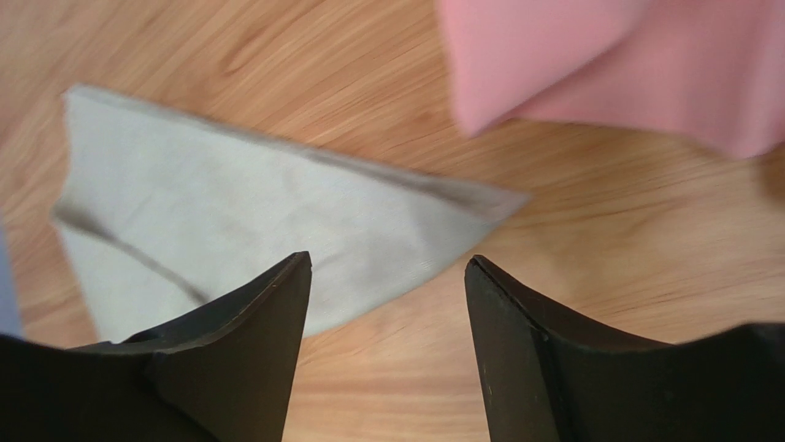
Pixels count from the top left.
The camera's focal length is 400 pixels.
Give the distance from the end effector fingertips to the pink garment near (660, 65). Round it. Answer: 13 centimetres
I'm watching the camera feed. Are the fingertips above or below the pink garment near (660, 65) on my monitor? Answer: below
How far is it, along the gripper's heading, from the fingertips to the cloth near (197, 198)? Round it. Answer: 13 centimetres
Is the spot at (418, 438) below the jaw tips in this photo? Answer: yes
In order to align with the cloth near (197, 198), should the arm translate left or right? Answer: left
